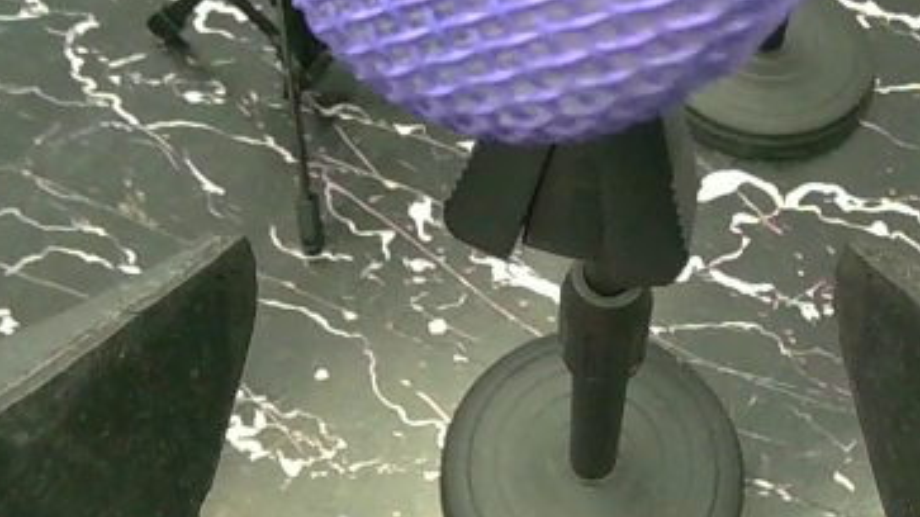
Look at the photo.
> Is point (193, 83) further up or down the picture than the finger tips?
In the picture, point (193, 83) appears further up.
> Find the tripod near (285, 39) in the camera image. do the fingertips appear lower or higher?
In the camera image, the fingertips appear lower than the tripod near (285, 39).
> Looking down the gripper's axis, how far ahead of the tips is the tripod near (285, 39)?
Around 9in forward.
